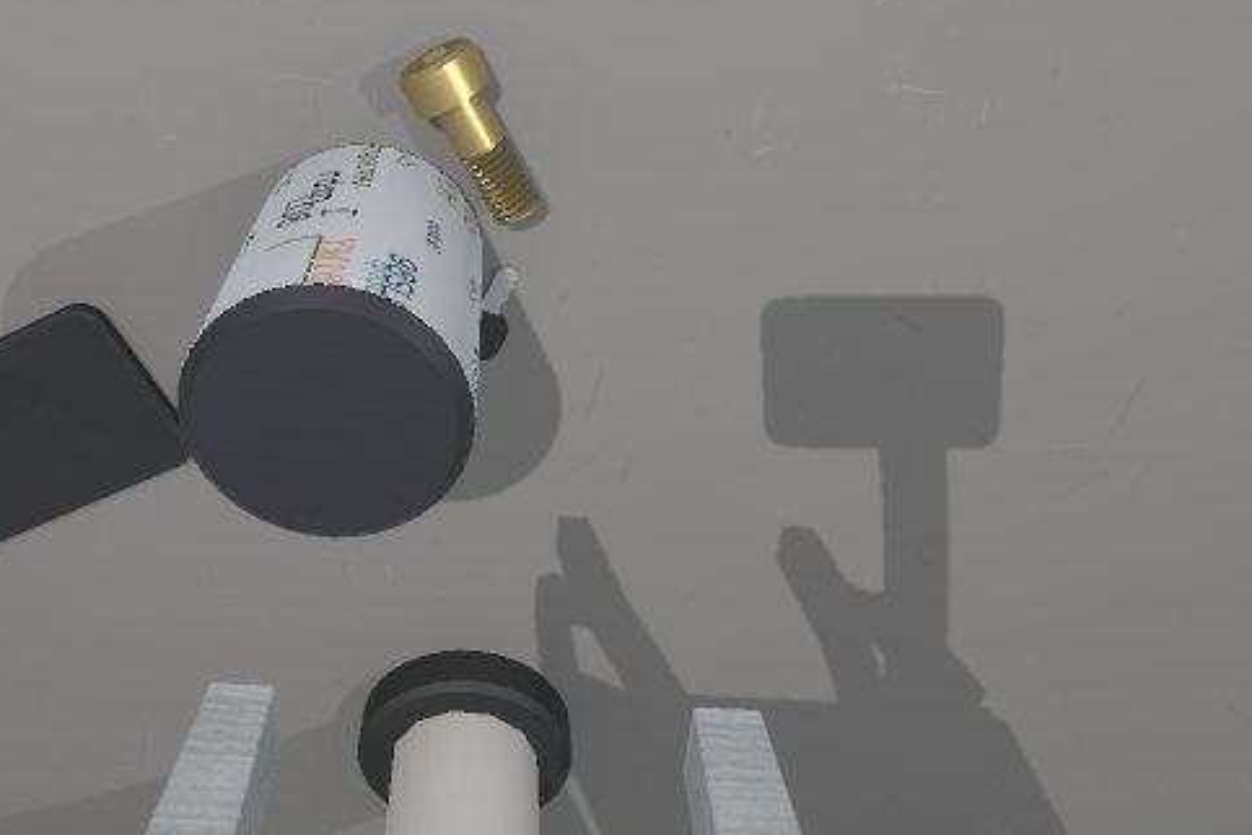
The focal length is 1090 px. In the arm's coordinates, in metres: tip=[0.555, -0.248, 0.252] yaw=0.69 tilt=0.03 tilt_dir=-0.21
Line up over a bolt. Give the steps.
Bolt: at (470, 125)
Spot straight below the gripper: (493, 182)
Error right in the image ≈ -0.008 m
Error up in the image ≈ 0.019 m
Image right, in the arm's axes = (cos(yaw), sin(yaw)) = (cos(0.69), sin(0.69)) = (0.771, 0.637)
Image up, in the arm's axes = (-sin(yaw), cos(yaw)) = (-0.637, 0.771)
Move = error right × image right + error up × image up = -0.008 × (0.771, 0.637) + 0.019 × (-0.637, 0.771) = (-0.018, 0.010) m
New position = tip + move = (0.555, -0.248) + (-0.018, 0.010) = (0.537, -0.238) m
Length of the move = √((-0.018)² + 0.010²) = 0.021 m
Already lined up (within 0.02 m)? 0.021 ≥ 0.02, so no
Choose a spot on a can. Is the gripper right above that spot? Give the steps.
Can: at (343, 348)
Spot straight below the gripper: (493, 182)
Error right in the image ≈ -0.035 m
Error up in the image ≈ -0.008 m
Image right, in the arm's axes = (cos(yaw), sin(yaw)) = (cos(0.69), sin(0.69)) = (0.771, 0.637)
Image up, in the arm's axes = (-sin(yaw), cos(yaw)) = (-0.637, 0.771)
Move = error right × image right + error up × image up = -0.035 × (0.771, 0.637) + (-0.008) × (-0.637, 0.771) = (-0.022, -0.028) m
New position = tip + move = (0.555, -0.248) + (-0.022, -0.028) = (0.533, -0.276) m
Length of the move = √((-0.022)² + (-0.028)²) = 0.036 m
Lined up (within 0.02 m)? 0.036 ≥ 0.02, so no
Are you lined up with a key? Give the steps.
Key: at (491, 315)
Spot straight below the gripper: (493, 182)
Error right in the image ≈ 0.001 m
Error up in the image ≈ -0.052 m
Image right, in the arm's axes = (cos(yaw), sin(yaw)) = (cos(0.69), sin(0.69)) = (0.771, 0.637)
Image up, in the arm's axes = (-sin(yaw), cos(yaw)) = (-0.637, 0.771)
Move = error right × image right + error up × image up = 0.001 × (0.771, 0.637) + (-0.052) × (-0.637, 0.771) = (0.034, -0.039) m
New position = tip + move = (0.555, -0.248) + (0.034, -0.039) = (0.589, -0.287) m
Length of the move = √(0.034² + (-0.039)²) = 0.052 m
Lined up (within 0.02 m)? 0.052 ≥ 0.02, so no
